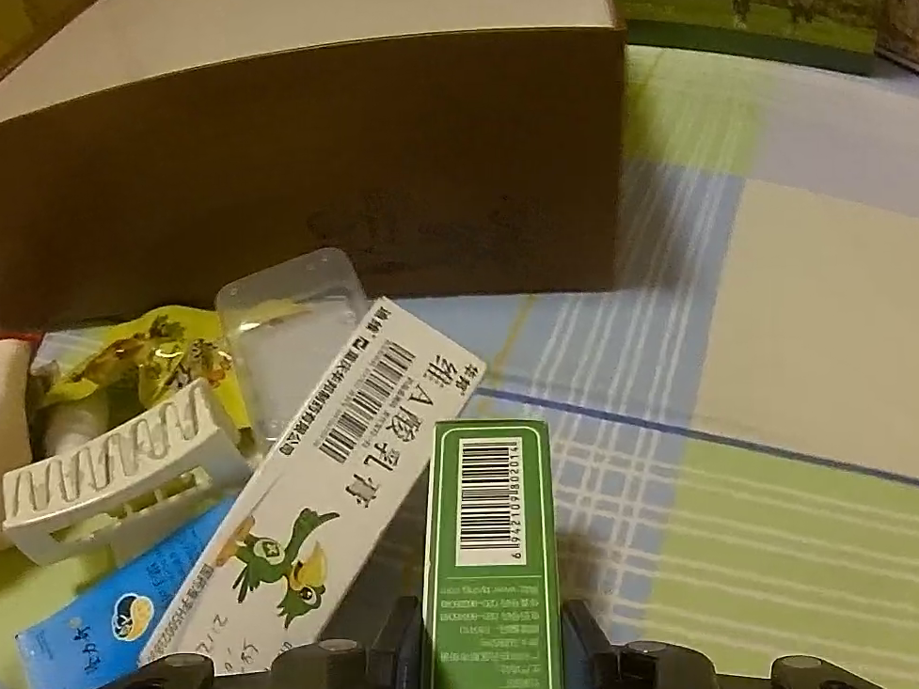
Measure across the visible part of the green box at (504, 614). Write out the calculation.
Real span ≈ 2.6 cm
Endpoints: (425, 616), (558, 613)
Span in the image = √((558 - 425)² + (616 - 613)²) = 133 px
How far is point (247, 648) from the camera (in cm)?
17.3
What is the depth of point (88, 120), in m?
0.22
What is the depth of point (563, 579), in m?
0.21
